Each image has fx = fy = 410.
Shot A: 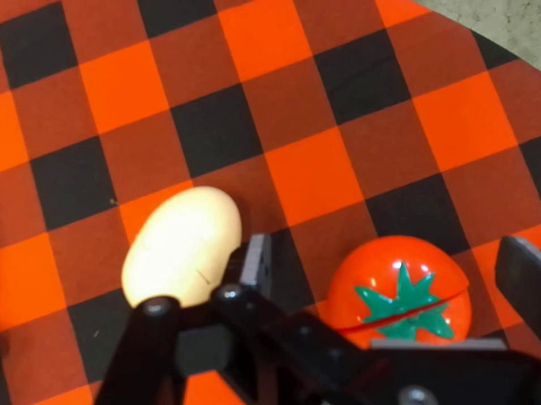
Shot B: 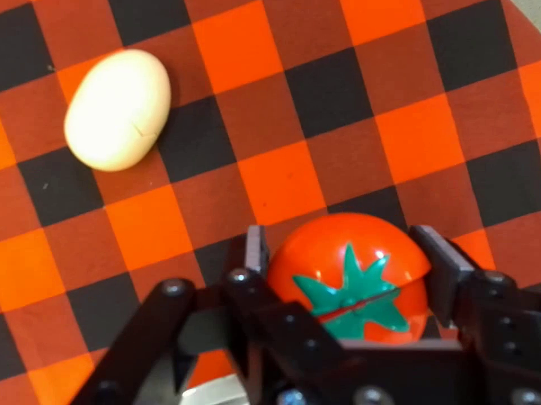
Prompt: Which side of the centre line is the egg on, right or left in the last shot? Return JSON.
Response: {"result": "left"}

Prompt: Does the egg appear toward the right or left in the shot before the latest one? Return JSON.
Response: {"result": "left"}

